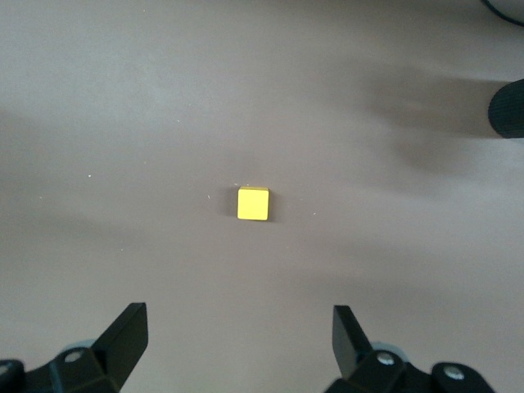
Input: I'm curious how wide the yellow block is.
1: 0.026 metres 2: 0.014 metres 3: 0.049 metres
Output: 3: 0.049 metres
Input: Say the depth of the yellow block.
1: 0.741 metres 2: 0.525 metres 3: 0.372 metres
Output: 2: 0.525 metres
